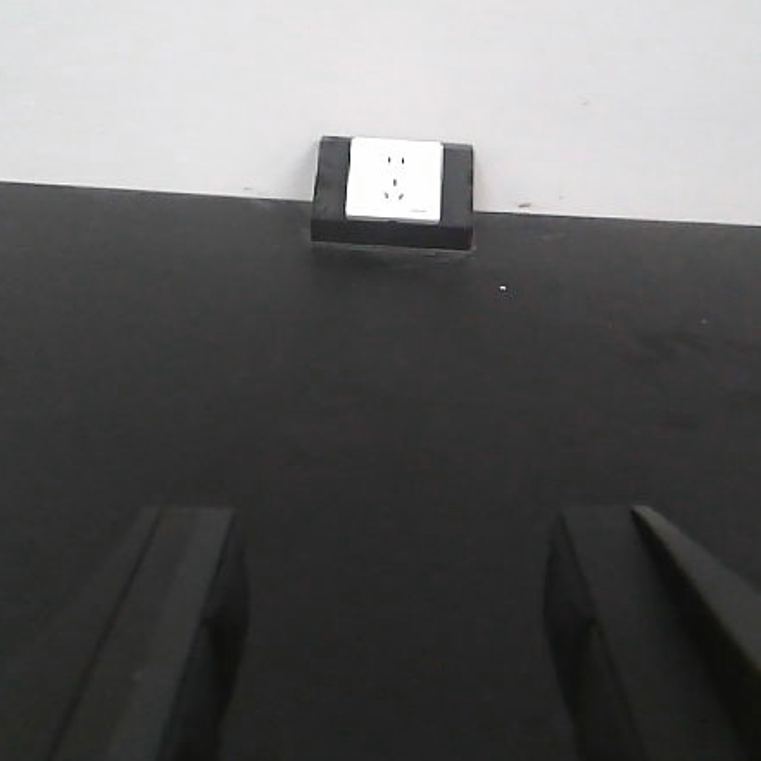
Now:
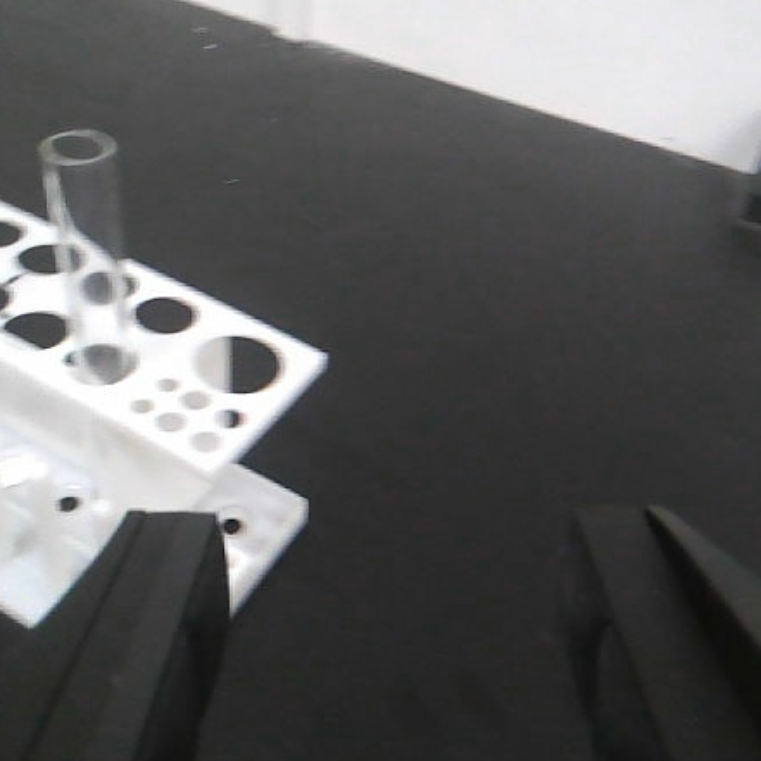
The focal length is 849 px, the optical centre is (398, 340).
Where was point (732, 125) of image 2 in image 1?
[289, 166]
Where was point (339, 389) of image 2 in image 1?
out of view
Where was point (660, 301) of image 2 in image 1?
[245, 327]
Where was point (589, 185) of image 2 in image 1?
[180, 245]
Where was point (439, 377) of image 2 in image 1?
[52, 449]
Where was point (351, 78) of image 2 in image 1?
out of view
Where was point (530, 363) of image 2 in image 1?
[135, 412]
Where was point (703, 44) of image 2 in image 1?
[241, 107]
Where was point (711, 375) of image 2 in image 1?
[289, 375]
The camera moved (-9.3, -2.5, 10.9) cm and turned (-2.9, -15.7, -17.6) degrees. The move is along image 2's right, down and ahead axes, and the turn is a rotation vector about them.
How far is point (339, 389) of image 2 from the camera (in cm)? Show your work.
In image 1: out of view, so can't triangulate
Estimated depth ≈ 44.1 cm
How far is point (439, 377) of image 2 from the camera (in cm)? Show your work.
In image 1: (52, 449)
Lens distortion: small
Corrected for the turn = (52, 449) rotated by (2.9, 15.7, 17.6) degrees = (290, 332)
Shift in x = 290 - 439 = -149 px
Pixels from centre = 290 - 398 = -108 px
Depth = (focal length · move right - pixels from centre · move ahead) / shift = (849 · (-9.3) - (-108) · 10.9) / (-149) = (-7895.7 - (-1177.2)) / (-149) = -6718.5 / (-149) = 45.1 cm
